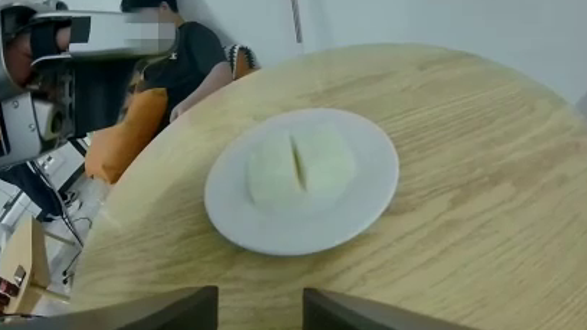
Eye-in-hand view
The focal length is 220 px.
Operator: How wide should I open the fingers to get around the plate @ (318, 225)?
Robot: roughly 15.2 cm
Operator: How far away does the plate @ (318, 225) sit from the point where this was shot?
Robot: roughly 13.6 cm
